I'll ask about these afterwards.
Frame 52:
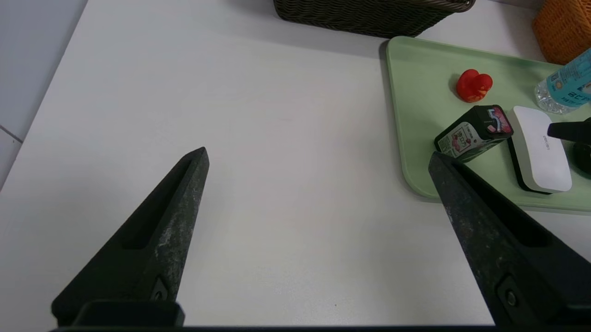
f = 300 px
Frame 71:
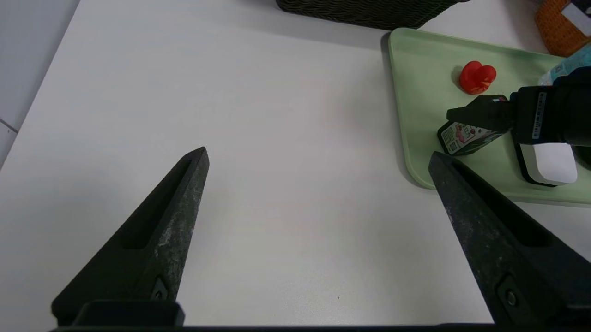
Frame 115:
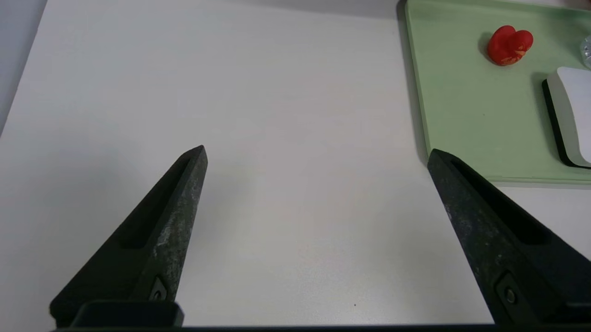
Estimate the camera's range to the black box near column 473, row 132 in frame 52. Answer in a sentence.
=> That's 336 mm.
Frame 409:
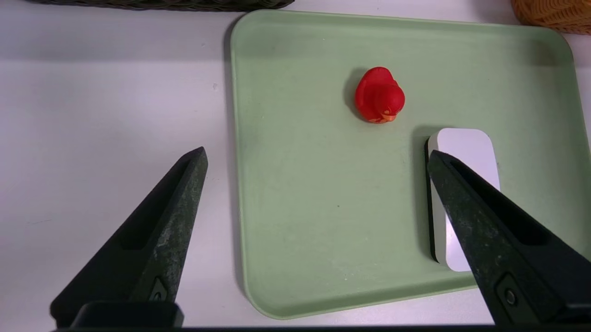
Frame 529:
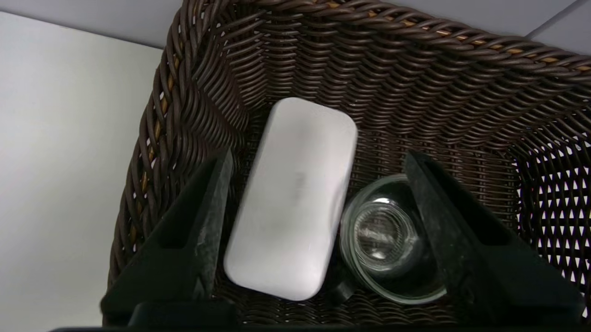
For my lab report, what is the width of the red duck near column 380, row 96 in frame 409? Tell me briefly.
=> Just about 41 mm.
